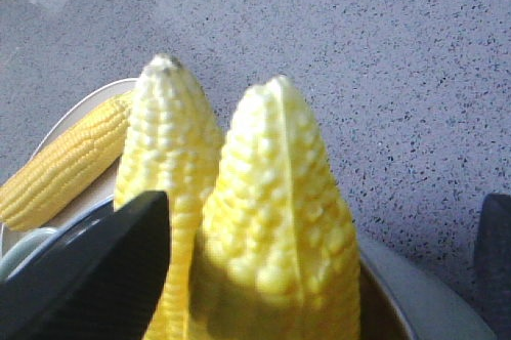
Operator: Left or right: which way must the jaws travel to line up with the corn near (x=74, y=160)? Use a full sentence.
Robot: To bring the tool in line with the corn near (x=74, y=160), nudge it left.
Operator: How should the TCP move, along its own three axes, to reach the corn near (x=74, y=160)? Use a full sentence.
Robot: Measured from the fingertips in the gripper frame, the corn near (x=74, y=160) lies 205 mm to the left, 121 mm down and 271 mm forward.
